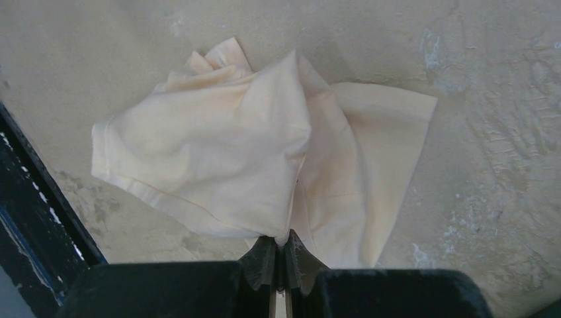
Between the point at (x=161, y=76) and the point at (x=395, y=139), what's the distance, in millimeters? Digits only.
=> 195
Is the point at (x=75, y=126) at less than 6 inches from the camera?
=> nope
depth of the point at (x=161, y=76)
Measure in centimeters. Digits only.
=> 24.0
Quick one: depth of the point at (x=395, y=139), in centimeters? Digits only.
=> 20.9
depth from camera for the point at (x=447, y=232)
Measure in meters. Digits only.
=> 0.215
